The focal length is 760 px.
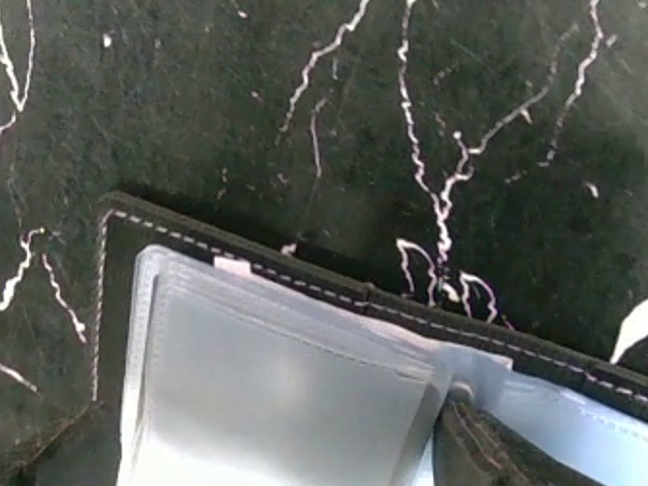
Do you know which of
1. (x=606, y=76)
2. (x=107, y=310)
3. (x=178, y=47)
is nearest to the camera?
(x=606, y=76)

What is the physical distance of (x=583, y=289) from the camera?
13.4 cm

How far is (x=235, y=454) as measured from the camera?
0.541 ft

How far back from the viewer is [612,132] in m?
0.12

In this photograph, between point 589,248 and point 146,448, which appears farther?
point 146,448

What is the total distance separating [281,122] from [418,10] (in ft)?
0.10

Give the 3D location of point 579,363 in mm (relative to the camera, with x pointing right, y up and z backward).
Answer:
(46, -22, -137)

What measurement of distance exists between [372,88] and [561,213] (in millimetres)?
38

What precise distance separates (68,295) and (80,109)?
0.04 metres

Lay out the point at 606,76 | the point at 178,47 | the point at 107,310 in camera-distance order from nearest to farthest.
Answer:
1. the point at 606,76
2. the point at 178,47
3. the point at 107,310

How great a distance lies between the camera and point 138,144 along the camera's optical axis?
0.15m

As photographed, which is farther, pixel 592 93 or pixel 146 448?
pixel 146 448

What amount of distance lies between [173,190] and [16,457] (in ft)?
0.21

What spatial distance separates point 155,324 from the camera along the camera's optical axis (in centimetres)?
16.3

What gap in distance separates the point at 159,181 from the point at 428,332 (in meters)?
0.06

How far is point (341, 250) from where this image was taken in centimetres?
14.6

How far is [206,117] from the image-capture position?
0.14 metres

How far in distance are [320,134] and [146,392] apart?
0.07m

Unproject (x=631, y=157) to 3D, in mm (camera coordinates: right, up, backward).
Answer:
(49, 13, -123)

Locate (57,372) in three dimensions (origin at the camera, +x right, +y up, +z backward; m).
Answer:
(-0.066, -0.032, -0.183)

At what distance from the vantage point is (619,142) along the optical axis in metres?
0.12

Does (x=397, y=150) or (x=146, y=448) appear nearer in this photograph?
(x=397, y=150)

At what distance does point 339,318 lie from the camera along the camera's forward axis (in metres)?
0.15
